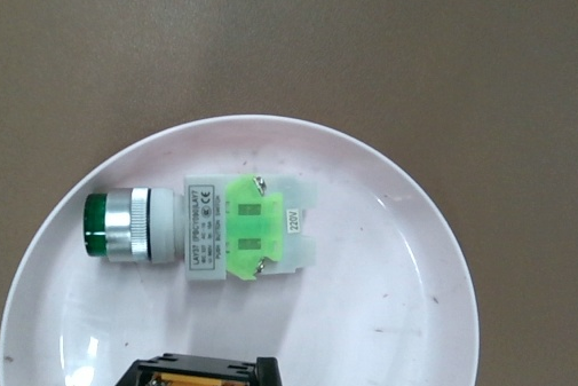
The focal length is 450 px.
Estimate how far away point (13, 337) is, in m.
0.162
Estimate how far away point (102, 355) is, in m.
0.178
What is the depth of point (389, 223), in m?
0.184
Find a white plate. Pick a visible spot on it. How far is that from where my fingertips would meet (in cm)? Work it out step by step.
Where the fingertips would meet: pixel (203, 383), depth ≈ 16.4 cm
White plate: pixel (369, 330), depth ≈ 19.1 cm
Ahead = object depth - fingertip depth = 19.1 - 16.4 = 2.7 cm
Right of the fingertips ≈ 7.0 cm
Down from the fingertips ≈ -1.3 cm
Straight-line distance = sqrt(ahead^2 + right^2 + down^2) = sqrt(2.7^2 + 7.0^2 + (-1.3)^2) = 7.6 cm
